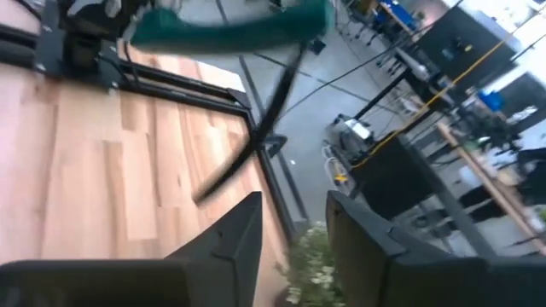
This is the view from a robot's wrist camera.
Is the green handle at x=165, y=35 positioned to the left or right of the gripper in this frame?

left

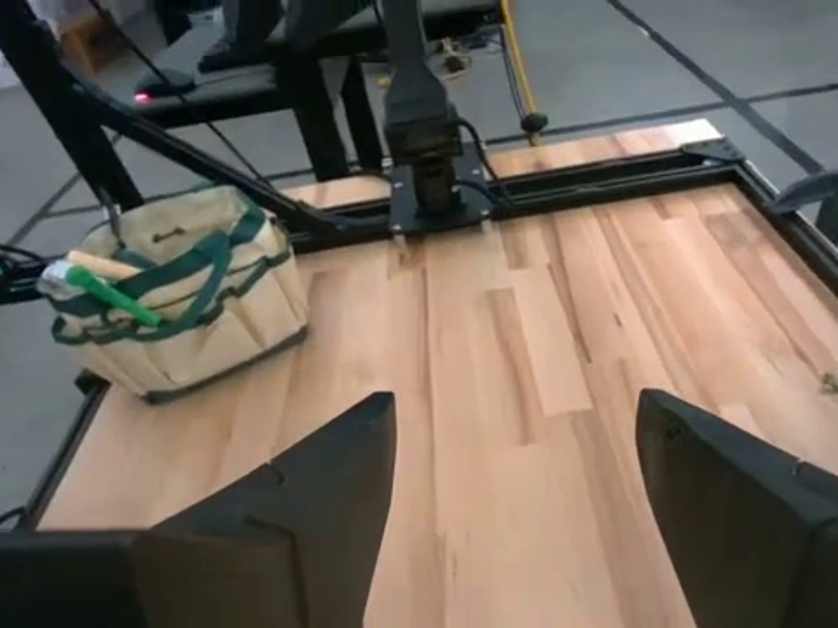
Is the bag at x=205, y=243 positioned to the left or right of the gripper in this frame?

left

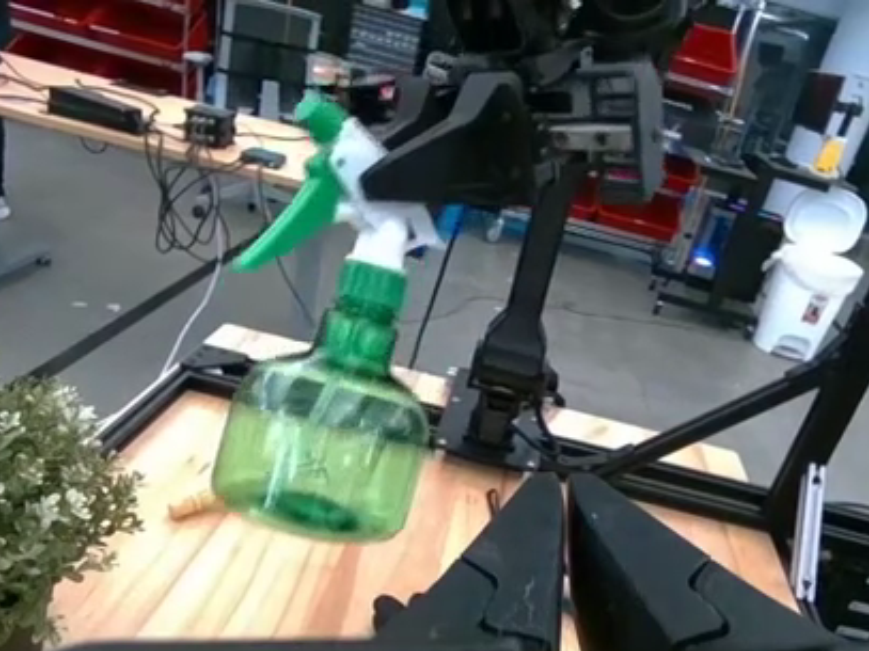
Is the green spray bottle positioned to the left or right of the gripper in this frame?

left

